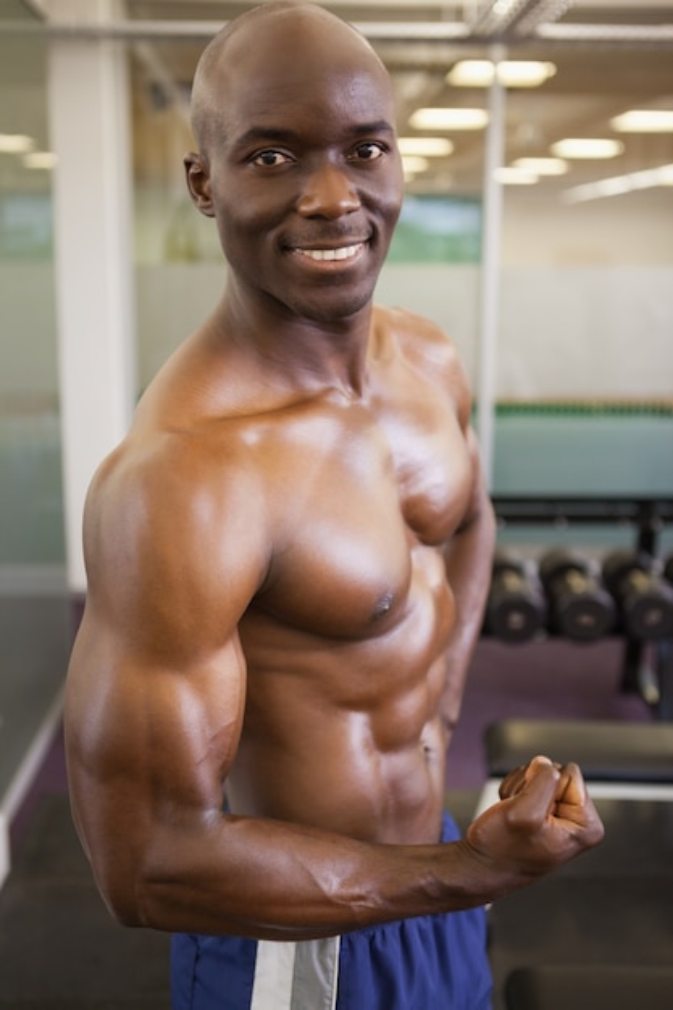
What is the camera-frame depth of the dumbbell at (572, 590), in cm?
285.0
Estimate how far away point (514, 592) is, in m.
2.812
